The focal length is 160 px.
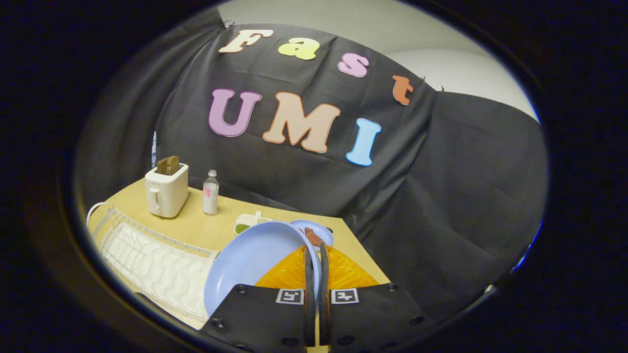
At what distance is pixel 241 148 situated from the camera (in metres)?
0.83

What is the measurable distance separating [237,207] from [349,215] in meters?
0.71

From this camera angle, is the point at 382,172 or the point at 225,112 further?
the point at 382,172

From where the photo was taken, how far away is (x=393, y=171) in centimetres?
102.3

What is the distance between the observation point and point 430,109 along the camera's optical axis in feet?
3.08

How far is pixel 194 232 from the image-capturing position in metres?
0.43

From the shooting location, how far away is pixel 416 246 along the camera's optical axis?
2.660ft

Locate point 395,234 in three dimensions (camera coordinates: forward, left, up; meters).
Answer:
(0.979, -0.560, -0.417)

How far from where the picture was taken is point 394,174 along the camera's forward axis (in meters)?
1.01

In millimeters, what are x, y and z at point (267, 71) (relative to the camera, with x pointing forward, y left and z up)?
(709, 297, 777)

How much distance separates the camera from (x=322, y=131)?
895mm

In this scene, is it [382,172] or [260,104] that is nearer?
[260,104]

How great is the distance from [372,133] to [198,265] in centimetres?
114.1

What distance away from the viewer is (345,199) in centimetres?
97.7

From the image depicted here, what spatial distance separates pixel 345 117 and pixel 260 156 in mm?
575

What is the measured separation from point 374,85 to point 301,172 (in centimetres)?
86.0

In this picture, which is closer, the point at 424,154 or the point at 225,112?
the point at 225,112
